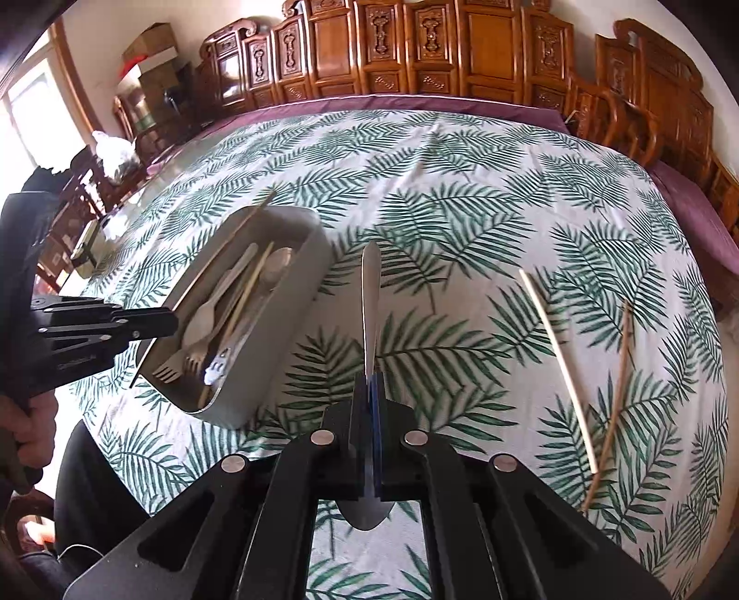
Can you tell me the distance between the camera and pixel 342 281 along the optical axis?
26.9 cm

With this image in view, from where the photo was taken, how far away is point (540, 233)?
0.27m

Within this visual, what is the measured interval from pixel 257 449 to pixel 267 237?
226mm

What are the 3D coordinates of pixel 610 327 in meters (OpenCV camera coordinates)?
(0.229, 0.015, 0.196)

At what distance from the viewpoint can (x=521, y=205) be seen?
0.969 feet

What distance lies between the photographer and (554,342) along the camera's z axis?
19.8 cm

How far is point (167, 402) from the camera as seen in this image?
22.3cm

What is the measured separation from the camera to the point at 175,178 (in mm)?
557

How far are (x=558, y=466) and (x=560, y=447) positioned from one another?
0.01 m

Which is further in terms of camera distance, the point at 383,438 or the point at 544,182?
the point at 544,182

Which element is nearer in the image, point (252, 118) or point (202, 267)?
point (202, 267)

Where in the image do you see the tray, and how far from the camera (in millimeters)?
(286, 295), 218 millimeters

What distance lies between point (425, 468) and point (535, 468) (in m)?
0.15

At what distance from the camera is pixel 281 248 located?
293 mm

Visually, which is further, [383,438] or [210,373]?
[210,373]

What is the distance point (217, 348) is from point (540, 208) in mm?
395

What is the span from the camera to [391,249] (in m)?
0.28

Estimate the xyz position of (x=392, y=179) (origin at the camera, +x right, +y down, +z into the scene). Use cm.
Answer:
(3.3, -17.9, 35.5)
